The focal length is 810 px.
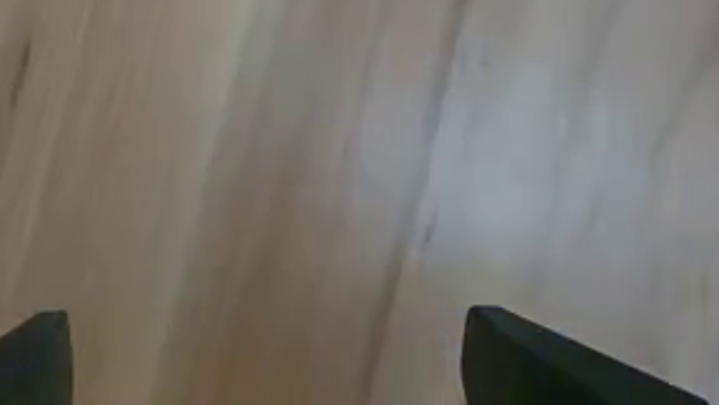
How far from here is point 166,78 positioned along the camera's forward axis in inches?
5.08

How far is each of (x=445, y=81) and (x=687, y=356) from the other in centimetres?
6.0

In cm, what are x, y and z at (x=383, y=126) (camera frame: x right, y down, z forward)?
(0.3, -1.2, 13.6)

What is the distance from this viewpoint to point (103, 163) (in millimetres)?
127

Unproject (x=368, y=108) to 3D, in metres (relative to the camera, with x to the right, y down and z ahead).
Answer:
(0.001, -0.015, 0.135)

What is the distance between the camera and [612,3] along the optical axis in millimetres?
143

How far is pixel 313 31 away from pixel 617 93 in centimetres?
5.1

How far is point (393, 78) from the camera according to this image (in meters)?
0.14

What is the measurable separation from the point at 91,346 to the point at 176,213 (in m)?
0.03

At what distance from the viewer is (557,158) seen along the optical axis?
0.14 m

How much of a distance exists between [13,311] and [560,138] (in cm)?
9.4

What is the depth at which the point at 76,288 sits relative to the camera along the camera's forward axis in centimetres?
12.5

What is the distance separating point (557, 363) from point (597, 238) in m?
0.06

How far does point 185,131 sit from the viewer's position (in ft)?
0.42

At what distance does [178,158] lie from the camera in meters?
0.13

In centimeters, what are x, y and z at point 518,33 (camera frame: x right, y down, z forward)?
(2.5, -2.8, 14.0)

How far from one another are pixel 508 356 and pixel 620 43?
0.07 meters

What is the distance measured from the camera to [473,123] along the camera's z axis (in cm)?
13.8
